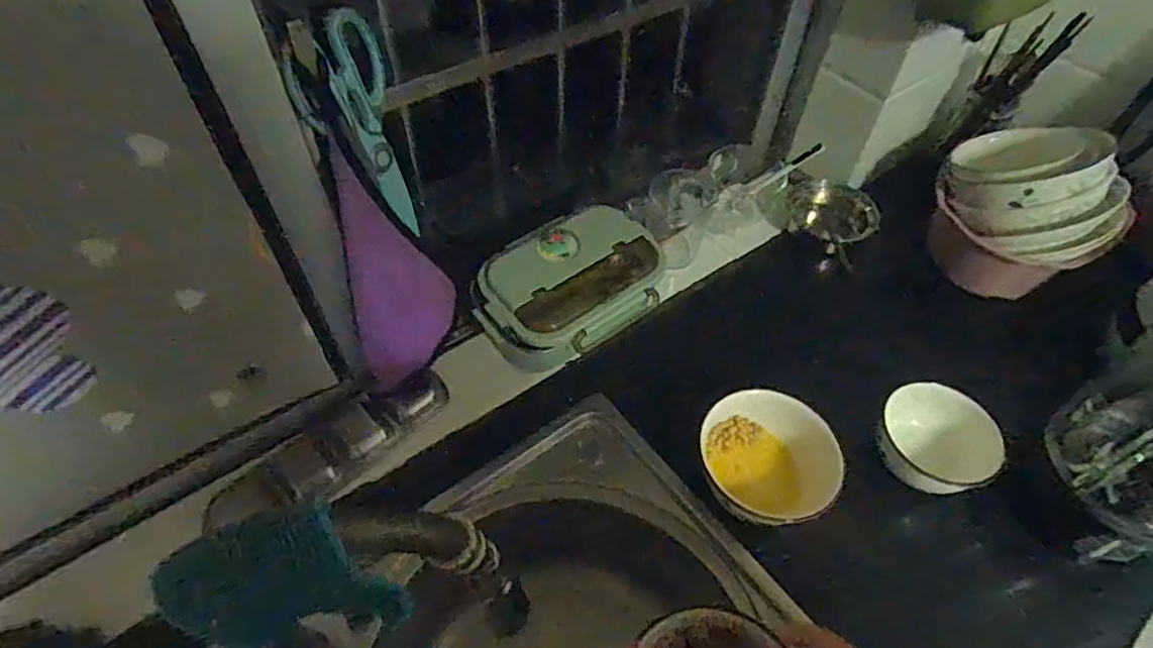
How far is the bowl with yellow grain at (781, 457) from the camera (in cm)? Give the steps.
Edge pixels: (700, 456), (844, 456)
Actual size parallel to the image plane ≈ 14.3 cm
Size in pixels = 844 - 700 = 144 px
Focal length ≈ 610 px
Distance = focal length × actual size / size in pixels = 610 × 14.3 / 144 = 60.6 cm
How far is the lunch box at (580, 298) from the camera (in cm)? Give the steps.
Edge pixels: (486, 333), (653, 236)
Actual size parallel to the image plane ≈ 23.2 cm
Size in pixels = √((653 - 486)² + (333 - 236)²) = 193 px
Distance = focal length × actual size / size in pixels = 610 × 23.2 / 193 = 73.3 cm
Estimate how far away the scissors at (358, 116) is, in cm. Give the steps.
Edge pixels: (352, 8), (400, 221)
Actual size parallel to the image plane ≈ 18.1 cm
Size in pixels = √((400 - 352)² + (221 - 8)²) = 218 px
Distance = focal length × actual size / size in pixels = 610 × 18.1 / 218 = 50.6 cm
